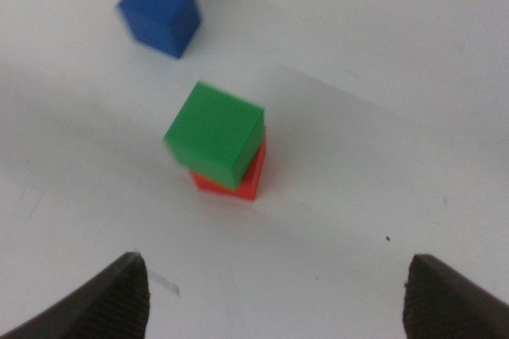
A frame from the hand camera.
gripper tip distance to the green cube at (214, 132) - 0.184m.
